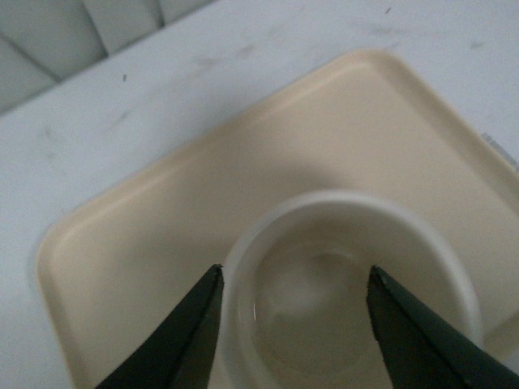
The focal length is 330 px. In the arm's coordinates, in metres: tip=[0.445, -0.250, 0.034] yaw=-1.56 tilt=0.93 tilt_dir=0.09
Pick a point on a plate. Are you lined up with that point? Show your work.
Plate: pixel (153, 211)
Going straight down, the gripper lands at: (287, 301)
Gap right in the image ~ -0.093 m
Gap up in the image ~ 0.060 m
Image right, in the arm's axes = (cos(yaw), sin(yaw)) = (cos(-1.56), sin(-1.56)) = (0.011, -1.000)
Image up, in the arm's axes = (-sin(yaw), cos(yaw)) = (1.000, 0.011)
Move = gap right * image right + gap up * image up = -0.093 * (0.011, -1.000) + 0.060 * (1.000, 0.011) = (0.059, 0.094) m
New position = tip + move = (0.445, -0.250) + (0.059, 0.094) = (0.504, -0.156) m
Distance to move = sqrt(0.059**2 + 0.094**2) = 0.111 m
Lined up (within 0.02 m)? 0.111 >= 0.02, so no
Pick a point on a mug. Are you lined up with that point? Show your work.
Mug: pixel (325, 317)
Going straight down, the gripper lands at: (287, 301)
Gap right in the image ~ 0.022 m
Gap up in the image ~ -0.009 m
Image right, in the arm's axes = (cos(yaw), sin(yaw)) = (cos(-1.56), sin(-1.56)) = (0.011, -1.000)
Image up, in the arm's axes = (-sin(yaw), cos(yaw)) = (1.000, 0.011)
Move = gap right * image right + gap up * image up = 0.022 * (0.011, -1.000) + (-0.009) * (1.000, 0.011) = (-0.009, -0.022) m
New position = tip + move = (0.445, -0.250) + (-0.009, -0.022) = (0.436, -0.272) m
Distance to move = sqrt((-0.009)**2 + (-0.022)**2) = 0.024 m
Lined up (within 0.02 m)? 0.024 >= 0.02, so no
